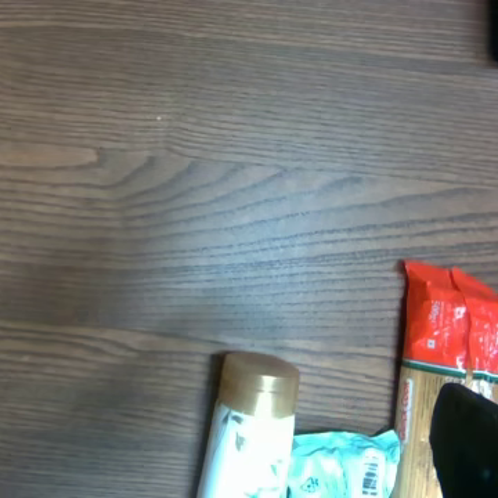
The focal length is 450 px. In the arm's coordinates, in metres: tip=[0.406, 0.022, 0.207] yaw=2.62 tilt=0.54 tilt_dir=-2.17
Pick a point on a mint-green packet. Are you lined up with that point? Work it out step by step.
Mint-green packet: pixel (343, 462)
Where the gripper would land: (173, 325)
Gap right in the image ≈ 0.107 m
Gap up in the image ≈ -0.084 m
Image right, in the arm's axes = (cos(yaw), sin(yaw)) = (cos(2.62), sin(2.62)) = (-0.867, 0.498)
Image up, in the arm's axes = (-sin(yaw), cos(yaw)) = (-0.498, -0.867)
Move = gap right × image right + gap up × image up = 0.107 × (-0.867, 0.498) + (-0.084) × (-0.498, -0.867) = (-0.051, 0.126) m
Target = tip + move = (0.406, 0.022) + (-0.051, 0.126) = (0.355, 0.148) m
Length of the move = √((-0.051)² + 0.126²) = 0.136 m
Lined up (within 0.02 m)? 0.136 ≥ 0.02, so no
